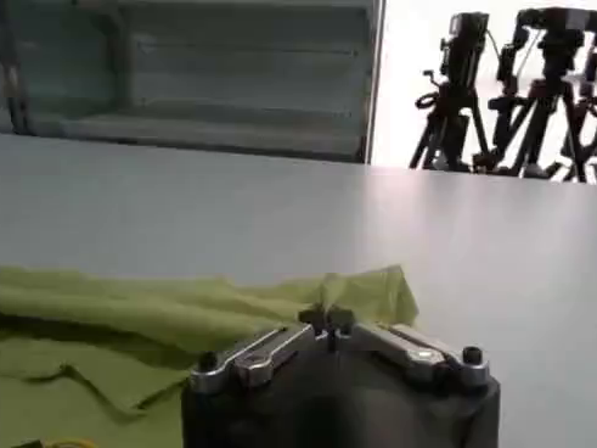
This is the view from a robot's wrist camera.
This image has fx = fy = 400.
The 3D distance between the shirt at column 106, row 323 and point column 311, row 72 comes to 128.0 cm.
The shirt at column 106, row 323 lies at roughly 26.4 cm from the camera.
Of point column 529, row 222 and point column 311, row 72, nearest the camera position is point column 529, row 222.
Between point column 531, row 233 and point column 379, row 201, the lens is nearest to point column 531, row 233.
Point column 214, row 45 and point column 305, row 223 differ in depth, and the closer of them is point column 305, row 223.
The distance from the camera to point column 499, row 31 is 137.4 cm.
